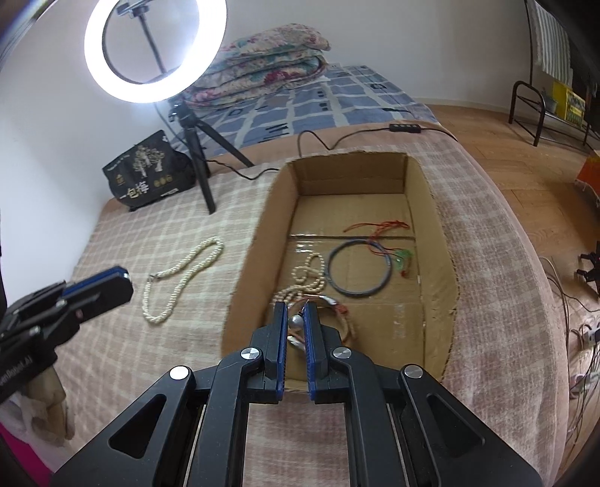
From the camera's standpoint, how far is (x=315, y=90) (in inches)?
29.72

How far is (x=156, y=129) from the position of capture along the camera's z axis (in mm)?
791

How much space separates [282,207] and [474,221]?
24.8 centimetres

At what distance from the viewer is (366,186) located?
0.966 ft

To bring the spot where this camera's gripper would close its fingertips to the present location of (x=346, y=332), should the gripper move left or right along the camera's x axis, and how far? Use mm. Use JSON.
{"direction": "right", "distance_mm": 41}

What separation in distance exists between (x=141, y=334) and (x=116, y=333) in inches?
2.77

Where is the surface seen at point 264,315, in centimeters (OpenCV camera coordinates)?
(-3.0, 6.7, 22.3)

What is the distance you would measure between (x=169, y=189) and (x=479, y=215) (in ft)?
1.876

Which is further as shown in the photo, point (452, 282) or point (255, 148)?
point (255, 148)

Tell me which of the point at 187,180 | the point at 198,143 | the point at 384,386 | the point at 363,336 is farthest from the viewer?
the point at 187,180

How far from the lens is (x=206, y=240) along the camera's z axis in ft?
1.067

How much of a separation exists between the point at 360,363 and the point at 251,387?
38 millimetres

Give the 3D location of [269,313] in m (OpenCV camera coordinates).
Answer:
(-0.026, 0.065, 0.226)

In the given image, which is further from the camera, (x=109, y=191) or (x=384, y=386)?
(x=109, y=191)

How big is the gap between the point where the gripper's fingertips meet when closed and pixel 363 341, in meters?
0.096

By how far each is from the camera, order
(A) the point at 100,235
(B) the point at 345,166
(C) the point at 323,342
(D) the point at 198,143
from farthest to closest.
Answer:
1. (A) the point at 100,235
2. (D) the point at 198,143
3. (B) the point at 345,166
4. (C) the point at 323,342

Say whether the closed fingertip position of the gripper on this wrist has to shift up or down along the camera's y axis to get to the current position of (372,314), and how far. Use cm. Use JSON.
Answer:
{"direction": "down", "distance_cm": 2.5}

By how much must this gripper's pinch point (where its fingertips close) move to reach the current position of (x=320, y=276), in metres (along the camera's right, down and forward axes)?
(0.025, -0.008, 0.114)

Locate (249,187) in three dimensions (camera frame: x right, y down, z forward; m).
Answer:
(-0.081, -0.107, 0.388)

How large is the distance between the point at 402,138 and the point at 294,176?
0.825 feet

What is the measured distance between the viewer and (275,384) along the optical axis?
0.220 ft

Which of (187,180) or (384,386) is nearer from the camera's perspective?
(384,386)

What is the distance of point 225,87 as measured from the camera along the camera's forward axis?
83.6 cm

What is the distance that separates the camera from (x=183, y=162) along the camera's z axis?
16.93 inches

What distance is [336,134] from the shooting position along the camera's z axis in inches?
17.17

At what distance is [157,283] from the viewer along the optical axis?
1.015 ft

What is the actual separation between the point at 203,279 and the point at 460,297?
0.309m
